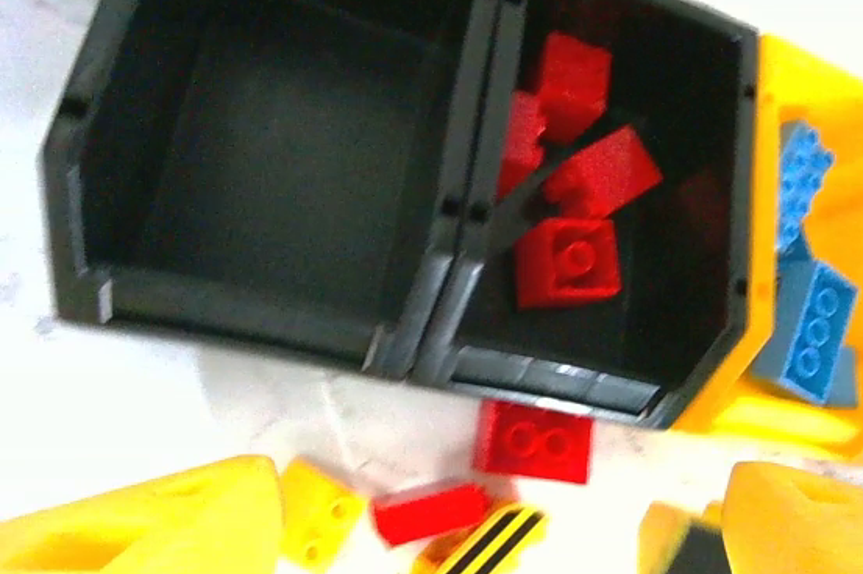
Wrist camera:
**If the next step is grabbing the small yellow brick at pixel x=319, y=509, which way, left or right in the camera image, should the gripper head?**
Left.

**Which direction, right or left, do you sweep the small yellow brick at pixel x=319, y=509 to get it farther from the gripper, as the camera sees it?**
Left.

